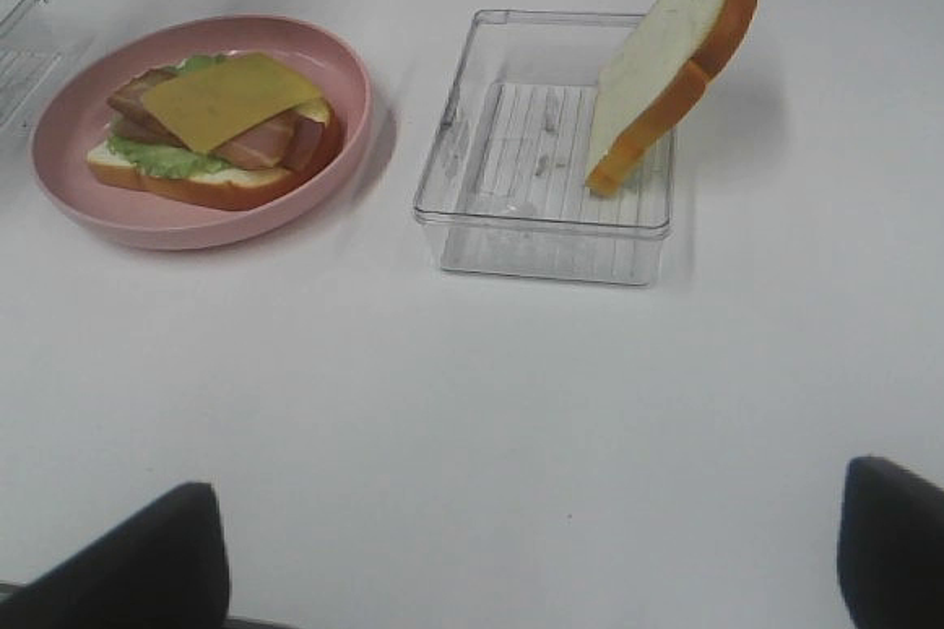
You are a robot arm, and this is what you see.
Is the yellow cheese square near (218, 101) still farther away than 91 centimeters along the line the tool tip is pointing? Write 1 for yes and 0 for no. 0
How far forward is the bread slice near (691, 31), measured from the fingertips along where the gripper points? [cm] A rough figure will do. 34 centimeters or so.
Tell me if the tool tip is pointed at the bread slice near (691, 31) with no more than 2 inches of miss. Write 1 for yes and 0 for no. 0
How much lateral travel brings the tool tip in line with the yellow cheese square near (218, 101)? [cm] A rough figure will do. 17 centimeters left to line up with the yellow cheese square near (218, 101).
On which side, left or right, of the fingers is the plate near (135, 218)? I'd say left.
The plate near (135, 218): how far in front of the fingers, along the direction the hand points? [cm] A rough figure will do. It's 37 centimeters.
